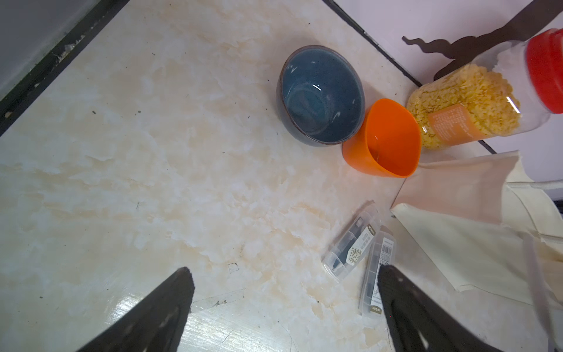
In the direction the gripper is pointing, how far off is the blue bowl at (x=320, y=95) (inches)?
Looks like 11.7 in.
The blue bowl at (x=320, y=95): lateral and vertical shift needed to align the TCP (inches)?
2.5 in right and 1.6 in up in the gripper's frame.
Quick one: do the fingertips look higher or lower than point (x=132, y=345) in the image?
In the image, the fingertips appear higher than point (x=132, y=345).
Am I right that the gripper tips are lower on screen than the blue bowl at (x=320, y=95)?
Yes.
